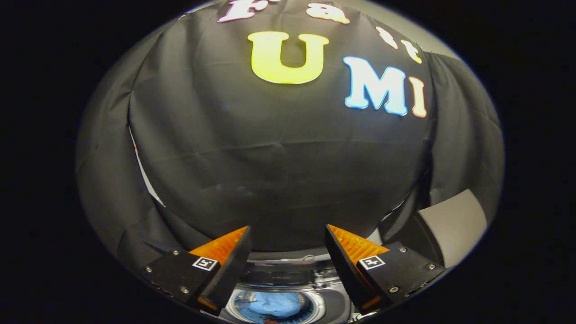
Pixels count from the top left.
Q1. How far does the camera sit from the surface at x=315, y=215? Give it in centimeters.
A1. It's roughly 78.0 cm from the lens.

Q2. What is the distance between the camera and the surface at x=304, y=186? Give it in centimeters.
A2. Depth: 67.3 cm.

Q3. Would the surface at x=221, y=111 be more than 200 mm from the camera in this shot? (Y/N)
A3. Y

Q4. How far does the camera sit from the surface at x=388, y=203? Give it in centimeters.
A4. Maybe 85.8 cm.

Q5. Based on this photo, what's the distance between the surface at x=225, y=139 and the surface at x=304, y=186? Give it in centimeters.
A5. That's roughly 41.4 cm.

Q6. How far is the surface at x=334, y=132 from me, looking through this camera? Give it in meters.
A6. Roughly 0.583 m.

